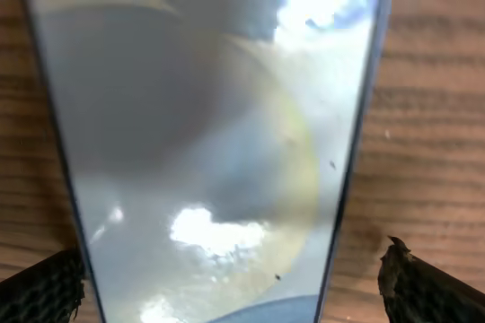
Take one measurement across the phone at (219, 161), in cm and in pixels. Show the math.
Actual span ≈ 8.3 cm
Edge pixels: (62, 161), (353, 161)
Span in the image = 353 − 62 = 291 px
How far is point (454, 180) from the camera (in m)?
0.091
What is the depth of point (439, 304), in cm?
6.8
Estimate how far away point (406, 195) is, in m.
0.092
